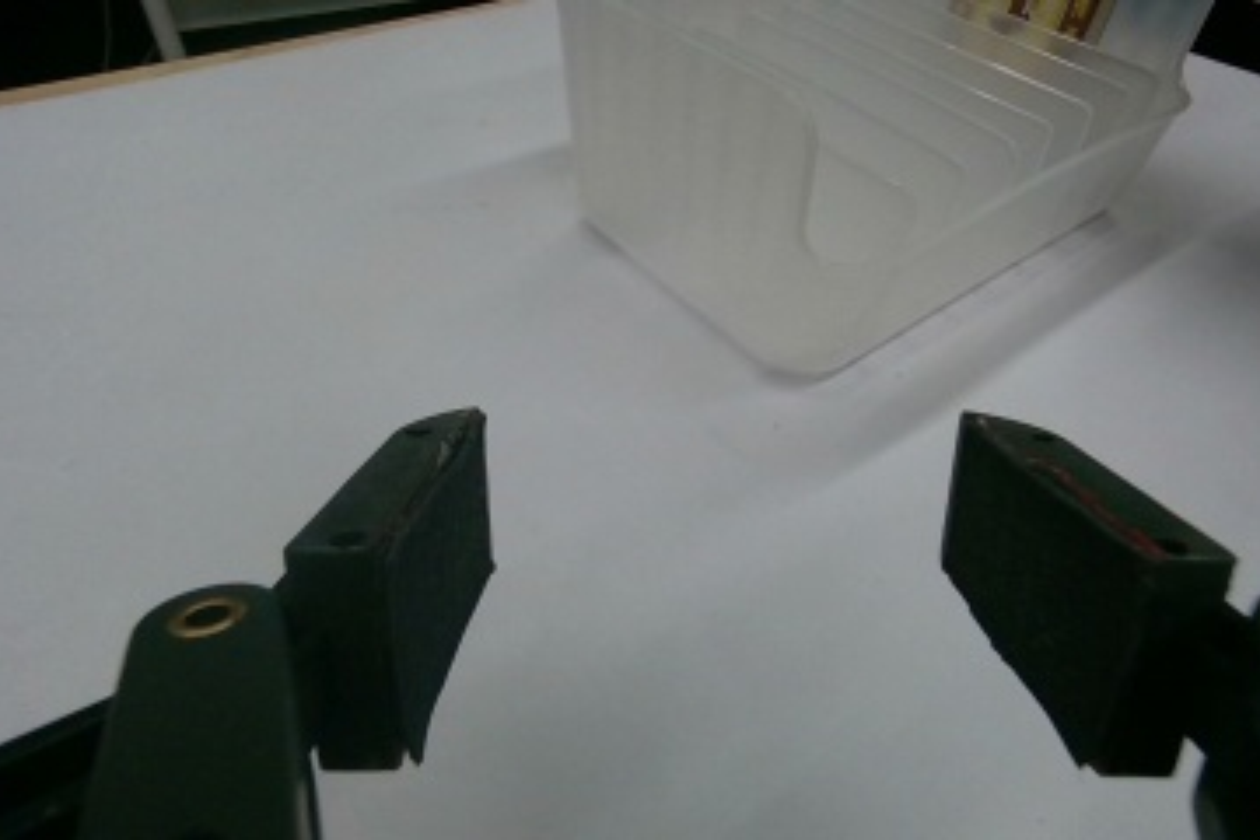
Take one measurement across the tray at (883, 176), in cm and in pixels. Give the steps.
True size ~ 21.3 cm
Edge pixels: (579, 189), (1114, 189)
Apparent size = 1114 - 579 = 535 px
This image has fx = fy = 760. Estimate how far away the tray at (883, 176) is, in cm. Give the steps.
Distance = focal length * true size / apparent size = 760 * 21.3 / 535 = 30.3 cm
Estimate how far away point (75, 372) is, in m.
0.23
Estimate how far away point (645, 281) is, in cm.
27.9
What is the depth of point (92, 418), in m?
0.22
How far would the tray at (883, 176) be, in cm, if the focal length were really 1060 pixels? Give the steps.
Distance = focal length * true size / apparent size = 1060 * 21.3 / 535 = 42.2 cm
